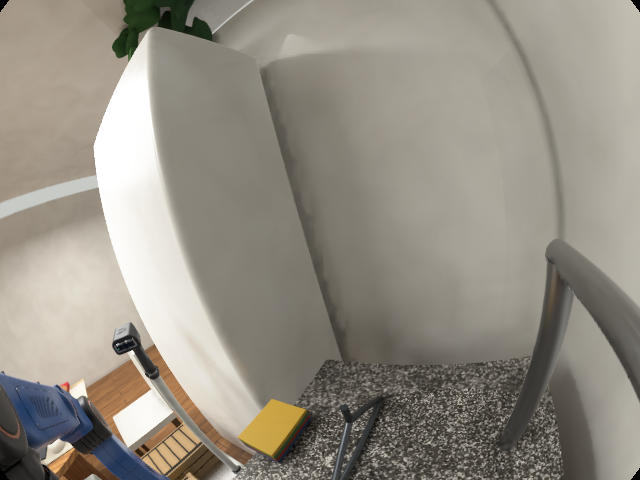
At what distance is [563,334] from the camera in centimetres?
16.2

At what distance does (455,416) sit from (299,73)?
130.5 cm

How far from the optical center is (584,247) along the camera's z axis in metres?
0.403

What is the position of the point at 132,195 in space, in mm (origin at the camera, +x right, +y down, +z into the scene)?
(-640, -152, 622)

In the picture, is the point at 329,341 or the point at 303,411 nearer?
the point at 303,411

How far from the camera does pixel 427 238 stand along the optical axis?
84.3cm

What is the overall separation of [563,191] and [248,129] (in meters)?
1.167

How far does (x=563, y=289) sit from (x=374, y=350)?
1.089 metres

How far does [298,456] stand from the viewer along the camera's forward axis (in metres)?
0.392

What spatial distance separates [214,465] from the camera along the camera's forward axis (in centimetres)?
80.8

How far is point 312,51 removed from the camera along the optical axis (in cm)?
79.9

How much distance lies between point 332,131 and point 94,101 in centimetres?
221.3

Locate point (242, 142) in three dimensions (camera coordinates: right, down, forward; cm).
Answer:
(-26.6, -33.4, 73.6)

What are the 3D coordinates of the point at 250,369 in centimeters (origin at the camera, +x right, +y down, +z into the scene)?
(-21.2, 39.5, 62.8)

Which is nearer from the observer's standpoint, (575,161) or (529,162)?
(575,161)

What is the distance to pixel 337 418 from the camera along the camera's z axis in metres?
0.493

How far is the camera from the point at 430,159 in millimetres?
753

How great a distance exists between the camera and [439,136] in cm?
71.1

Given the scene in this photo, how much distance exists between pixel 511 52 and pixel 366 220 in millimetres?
923

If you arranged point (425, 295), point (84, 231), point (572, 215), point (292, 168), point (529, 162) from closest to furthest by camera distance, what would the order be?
point (572, 215) → point (529, 162) → point (425, 295) → point (292, 168) → point (84, 231)

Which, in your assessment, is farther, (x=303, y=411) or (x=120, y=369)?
(x=120, y=369)

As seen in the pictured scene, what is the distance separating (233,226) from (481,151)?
2.839ft

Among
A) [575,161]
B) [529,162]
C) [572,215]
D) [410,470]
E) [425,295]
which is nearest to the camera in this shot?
[410,470]
